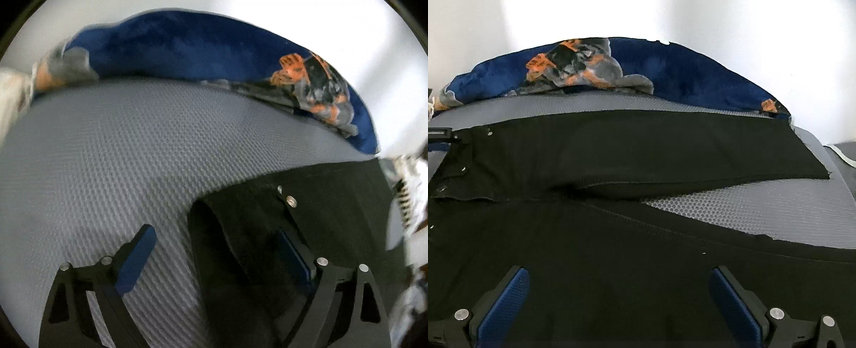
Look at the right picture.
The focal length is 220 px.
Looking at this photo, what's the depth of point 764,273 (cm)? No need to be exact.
Approximately 22 centimetres.
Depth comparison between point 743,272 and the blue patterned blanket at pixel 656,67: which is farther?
Probably the blue patterned blanket at pixel 656,67.
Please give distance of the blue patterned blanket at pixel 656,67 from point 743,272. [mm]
Straight line: 382 millimetres.
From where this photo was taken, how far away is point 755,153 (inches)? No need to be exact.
The depth is 14 inches.
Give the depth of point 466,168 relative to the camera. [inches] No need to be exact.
It's about 11 inches away.
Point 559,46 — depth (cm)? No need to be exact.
Maybe 39 centimetres.
